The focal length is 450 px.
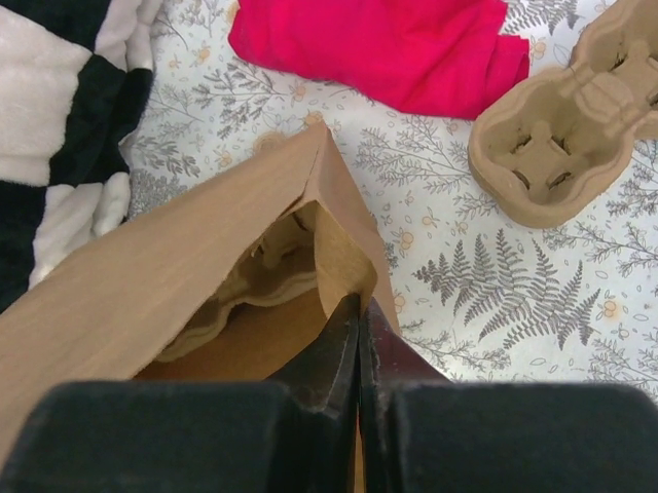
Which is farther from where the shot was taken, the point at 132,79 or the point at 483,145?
the point at 132,79

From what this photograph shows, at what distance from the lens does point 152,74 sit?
21.65 inches

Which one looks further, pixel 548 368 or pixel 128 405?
pixel 548 368

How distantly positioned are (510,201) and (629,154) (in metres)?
0.091

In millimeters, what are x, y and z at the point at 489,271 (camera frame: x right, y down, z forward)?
(144, 23, 389)

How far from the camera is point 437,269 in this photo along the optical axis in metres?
0.403

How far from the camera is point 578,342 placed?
0.356 m

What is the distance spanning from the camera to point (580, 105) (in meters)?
0.329

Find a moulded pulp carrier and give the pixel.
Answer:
(271,269)

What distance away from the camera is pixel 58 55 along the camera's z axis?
438 mm

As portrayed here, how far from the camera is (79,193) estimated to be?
0.476m

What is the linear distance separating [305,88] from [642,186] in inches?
13.41

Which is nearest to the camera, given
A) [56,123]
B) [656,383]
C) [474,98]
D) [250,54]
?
[656,383]

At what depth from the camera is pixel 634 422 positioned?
30 millimetres

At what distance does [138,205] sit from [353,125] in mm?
258

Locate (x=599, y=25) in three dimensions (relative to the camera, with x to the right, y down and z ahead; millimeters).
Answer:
(216, -177, 338)

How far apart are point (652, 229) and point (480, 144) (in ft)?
0.556

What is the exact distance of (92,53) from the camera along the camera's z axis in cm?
46.4
